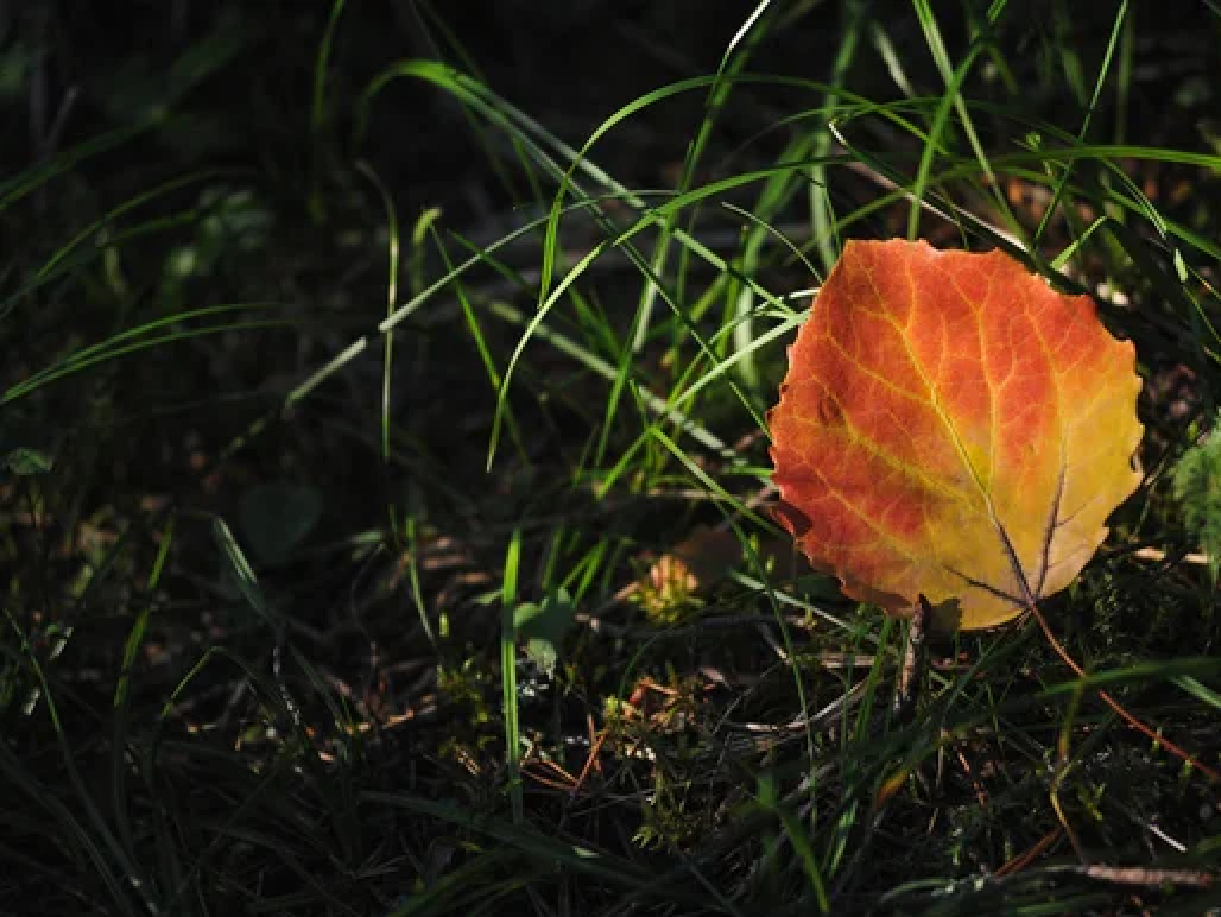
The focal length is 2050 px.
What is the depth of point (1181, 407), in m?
0.333
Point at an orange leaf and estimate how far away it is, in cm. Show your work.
Location: (953, 431)
Opposite edges: (863, 241), (1029, 602)
Apparent span = √((1029 − 863)² + (602 − 241)²) = 397 px
True span ≈ 5.4 cm
Distance = focal length × true span ÷ apparent span = 2050 × 5.4 ÷ 397 = 27.9 cm
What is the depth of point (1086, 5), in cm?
37.0
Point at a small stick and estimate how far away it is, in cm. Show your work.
Location: (913, 663)
Opposite edges: (901, 723), (925, 597)
Apparent span = √((925 − 901)² + (723 − 597)²) = 128 px
True span ≈ 1.8 cm
Distance = focal length × true span ÷ apparent span = 2050 × 1.8 ÷ 128 = 28.8 cm
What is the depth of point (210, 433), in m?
0.381
